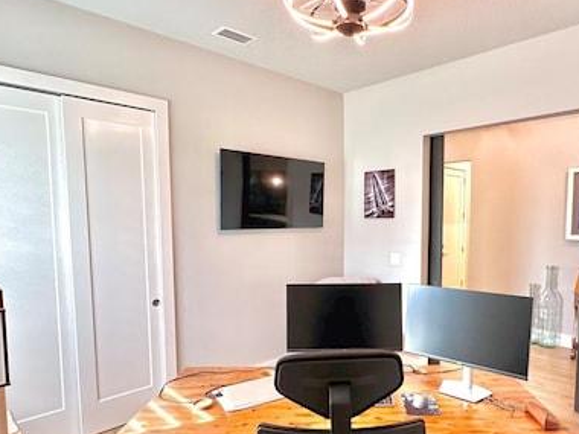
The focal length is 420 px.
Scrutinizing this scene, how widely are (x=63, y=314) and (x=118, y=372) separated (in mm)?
565

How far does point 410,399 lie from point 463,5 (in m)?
2.35

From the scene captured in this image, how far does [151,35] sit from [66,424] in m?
2.72

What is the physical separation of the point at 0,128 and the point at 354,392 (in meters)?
2.62

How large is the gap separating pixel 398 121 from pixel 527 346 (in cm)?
290

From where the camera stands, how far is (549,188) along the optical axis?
463cm

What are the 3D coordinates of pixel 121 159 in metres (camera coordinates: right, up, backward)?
(-1.13, 0.38, -3.13)

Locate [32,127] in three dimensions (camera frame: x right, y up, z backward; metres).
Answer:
(-1.51, 0.52, -2.82)

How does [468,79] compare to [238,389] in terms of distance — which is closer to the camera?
[238,389]

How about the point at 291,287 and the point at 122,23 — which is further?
the point at 122,23

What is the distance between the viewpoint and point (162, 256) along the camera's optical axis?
3.30 metres

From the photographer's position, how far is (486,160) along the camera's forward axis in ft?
17.0

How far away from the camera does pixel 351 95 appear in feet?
14.6

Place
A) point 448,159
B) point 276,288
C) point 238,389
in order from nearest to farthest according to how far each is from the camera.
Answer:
point 238,389 < point 276,288 < point 448,159

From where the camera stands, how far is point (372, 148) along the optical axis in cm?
425

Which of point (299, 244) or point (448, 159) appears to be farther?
point (448, 159)

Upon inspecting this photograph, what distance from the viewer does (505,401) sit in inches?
63.0

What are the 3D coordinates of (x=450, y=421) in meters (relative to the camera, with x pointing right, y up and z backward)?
(0.61, -0.78, -1.47)

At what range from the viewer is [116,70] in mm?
3142

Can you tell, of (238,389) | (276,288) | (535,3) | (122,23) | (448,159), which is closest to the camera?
(238,389)

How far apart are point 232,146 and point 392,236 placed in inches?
68.0

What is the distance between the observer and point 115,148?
311 centimetres

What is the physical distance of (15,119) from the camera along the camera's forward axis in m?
2.77
